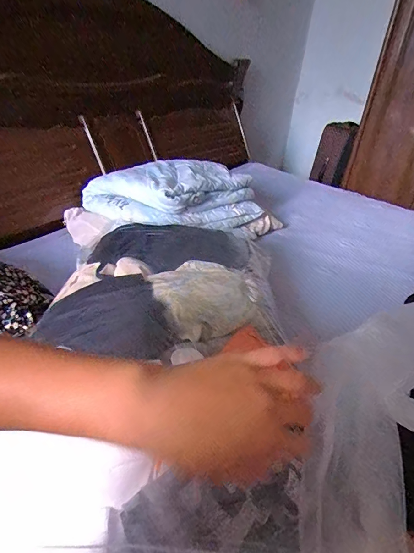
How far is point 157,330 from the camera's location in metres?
0.56

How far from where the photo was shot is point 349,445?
410mm

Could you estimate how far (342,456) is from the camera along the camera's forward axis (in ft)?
1.34

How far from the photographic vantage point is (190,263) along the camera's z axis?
71.9cm

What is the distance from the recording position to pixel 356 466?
1.326ft

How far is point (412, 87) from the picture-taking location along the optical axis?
183.9 cm

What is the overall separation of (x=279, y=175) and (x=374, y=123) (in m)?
0.66

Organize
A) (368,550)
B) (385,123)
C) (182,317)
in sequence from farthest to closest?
(385,123)
(182,317)
(368,550)

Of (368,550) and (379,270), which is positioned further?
(379,270)

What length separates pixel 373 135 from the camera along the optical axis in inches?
79.03

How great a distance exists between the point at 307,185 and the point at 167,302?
1.43 metres

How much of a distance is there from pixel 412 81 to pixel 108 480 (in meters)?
2.21

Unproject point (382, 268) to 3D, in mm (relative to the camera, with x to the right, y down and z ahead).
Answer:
(590, -29, 1193)

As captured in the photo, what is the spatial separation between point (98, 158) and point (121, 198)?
322 millimetres

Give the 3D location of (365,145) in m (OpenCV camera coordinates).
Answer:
(0.915, -0.756, 2.048)

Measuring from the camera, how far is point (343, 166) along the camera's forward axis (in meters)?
2.16

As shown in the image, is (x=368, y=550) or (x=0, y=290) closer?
(x=368, y=550)

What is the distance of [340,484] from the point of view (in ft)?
1.33

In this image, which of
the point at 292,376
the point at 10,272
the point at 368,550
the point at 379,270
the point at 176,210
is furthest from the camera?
the point at 379,270

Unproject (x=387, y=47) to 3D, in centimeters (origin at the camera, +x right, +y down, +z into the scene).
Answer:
(91.0, -115.5, 178.4)

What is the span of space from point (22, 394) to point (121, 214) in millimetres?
837

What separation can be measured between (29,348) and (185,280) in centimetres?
43.4
